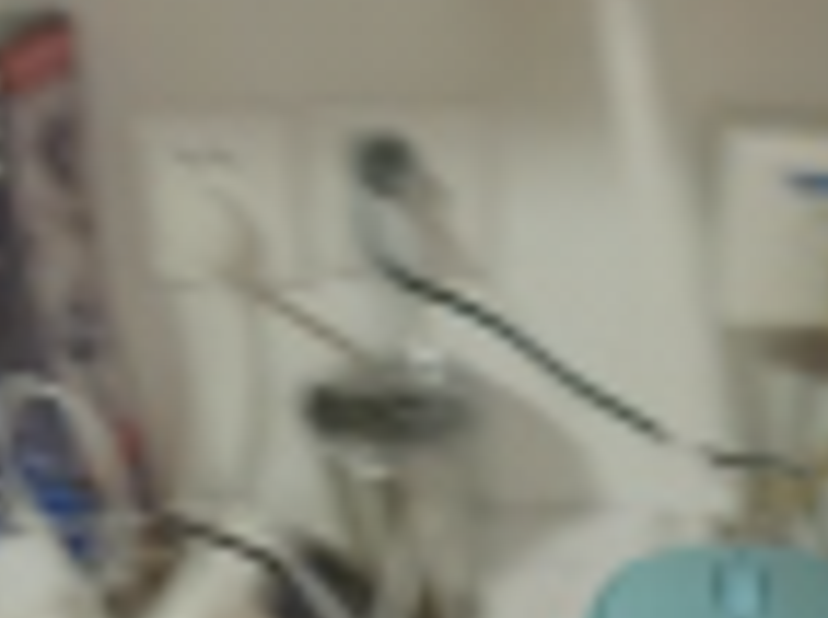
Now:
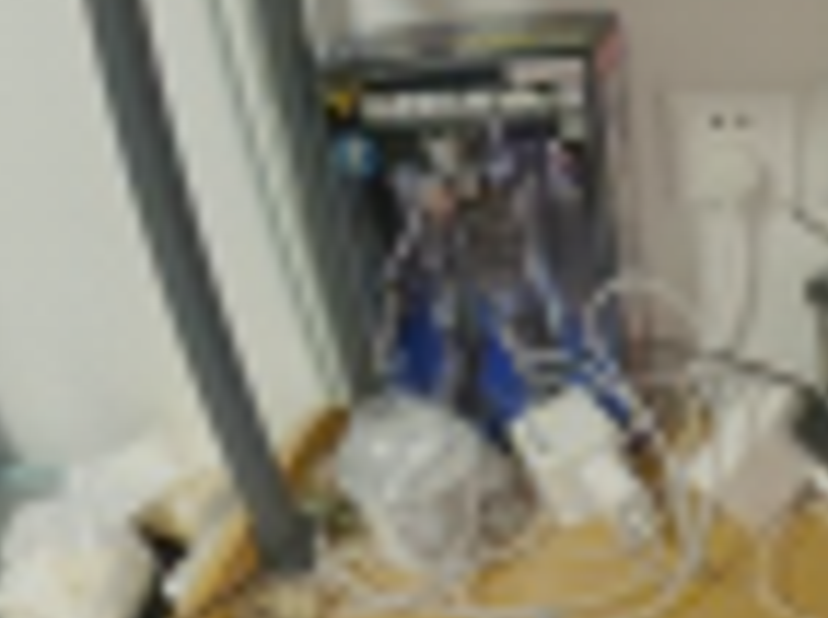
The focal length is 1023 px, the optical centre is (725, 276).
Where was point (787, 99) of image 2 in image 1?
[275, 126]
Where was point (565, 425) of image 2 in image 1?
[9, 575]
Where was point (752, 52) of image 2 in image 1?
[234, 61]
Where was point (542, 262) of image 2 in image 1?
out of view
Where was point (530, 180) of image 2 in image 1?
out of view
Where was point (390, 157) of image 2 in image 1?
out of view
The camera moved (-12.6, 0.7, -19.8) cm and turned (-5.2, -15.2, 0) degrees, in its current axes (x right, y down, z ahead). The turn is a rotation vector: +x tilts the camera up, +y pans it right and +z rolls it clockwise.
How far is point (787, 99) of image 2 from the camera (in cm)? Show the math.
Same point in image 1: (275, 126)
Lens distortion: too large to triangulate
Depth ≈ 66.6 cm
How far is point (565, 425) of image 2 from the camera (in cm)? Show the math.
Same point in image 1: (9, 575)
Lens distortion: too large to triangulate
Depth ≈ 67.4 cm
